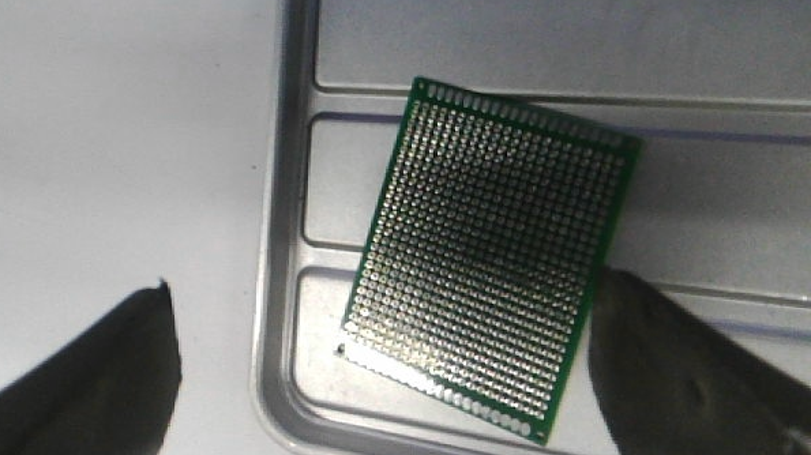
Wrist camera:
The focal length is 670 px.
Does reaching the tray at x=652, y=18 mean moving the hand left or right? right
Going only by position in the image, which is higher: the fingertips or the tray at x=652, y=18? the tray at x=652, y=18
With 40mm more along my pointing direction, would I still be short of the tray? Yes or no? yes
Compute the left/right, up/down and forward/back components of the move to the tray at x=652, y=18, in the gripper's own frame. right by 67mm / up by 42mm / forward by 72mm
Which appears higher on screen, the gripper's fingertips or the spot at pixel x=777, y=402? the gripper's fingertips
